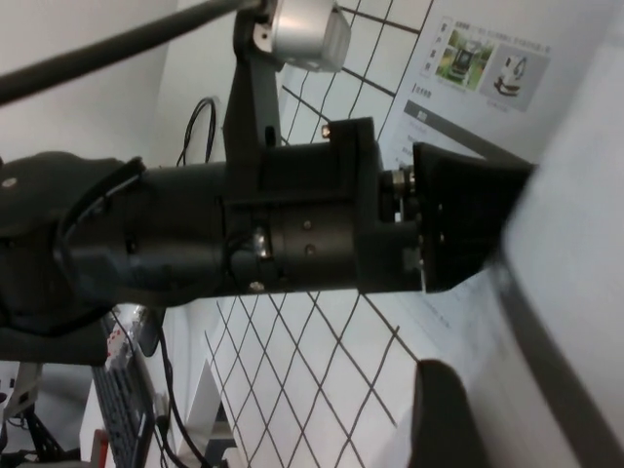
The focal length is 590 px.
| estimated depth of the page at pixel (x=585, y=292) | 0.240 m. |
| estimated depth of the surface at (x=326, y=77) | 0.494 m. |
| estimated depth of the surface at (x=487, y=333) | 0.285 m. |
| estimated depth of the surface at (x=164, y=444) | 0.741 m. |
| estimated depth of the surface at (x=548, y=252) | 0.260 m. |
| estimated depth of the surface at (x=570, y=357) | 0.241 m. |
